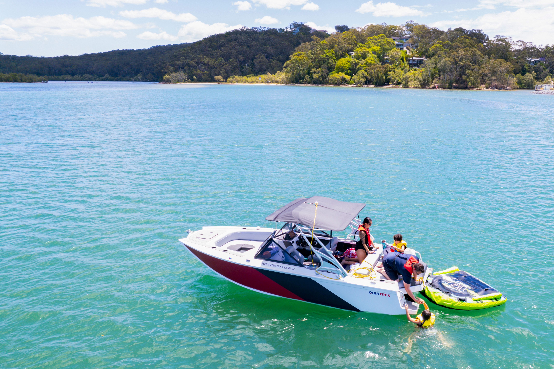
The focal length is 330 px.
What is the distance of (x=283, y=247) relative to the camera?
903 centimetres

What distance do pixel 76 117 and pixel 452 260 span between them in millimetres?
49595

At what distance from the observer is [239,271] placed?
361 inches

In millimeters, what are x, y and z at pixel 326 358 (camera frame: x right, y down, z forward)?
(1105, 3876, 7352)

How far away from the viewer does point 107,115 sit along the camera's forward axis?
157 feet

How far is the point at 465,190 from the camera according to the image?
1770cm

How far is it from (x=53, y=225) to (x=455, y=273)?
49.4 ft

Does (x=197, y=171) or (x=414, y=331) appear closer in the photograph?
(x=414, y=331)

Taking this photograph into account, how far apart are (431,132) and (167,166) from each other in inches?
1073

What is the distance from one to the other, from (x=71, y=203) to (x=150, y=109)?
4550 centimetres

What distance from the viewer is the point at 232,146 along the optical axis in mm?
29016

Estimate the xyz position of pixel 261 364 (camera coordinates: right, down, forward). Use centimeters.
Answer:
(-34, 391, 720)

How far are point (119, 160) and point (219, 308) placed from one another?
18123mm

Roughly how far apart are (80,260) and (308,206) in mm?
8020

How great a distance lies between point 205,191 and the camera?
58.2ft

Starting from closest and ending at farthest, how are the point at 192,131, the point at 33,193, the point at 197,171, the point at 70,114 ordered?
1. the point at 33,193
2. the point at 197,171
3. the point at 192,131
4. the point at 70,114

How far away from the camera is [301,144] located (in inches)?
1167

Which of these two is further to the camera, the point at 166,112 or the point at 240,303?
the point at 166,112

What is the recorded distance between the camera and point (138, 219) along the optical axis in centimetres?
1433

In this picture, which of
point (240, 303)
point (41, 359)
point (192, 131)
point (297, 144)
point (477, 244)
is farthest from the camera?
point (192, 131)

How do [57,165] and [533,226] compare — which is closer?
[533,226]

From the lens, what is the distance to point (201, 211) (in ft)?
49.4

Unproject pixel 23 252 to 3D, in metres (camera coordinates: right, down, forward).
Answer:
(-8.97, 2.42, 11.68)
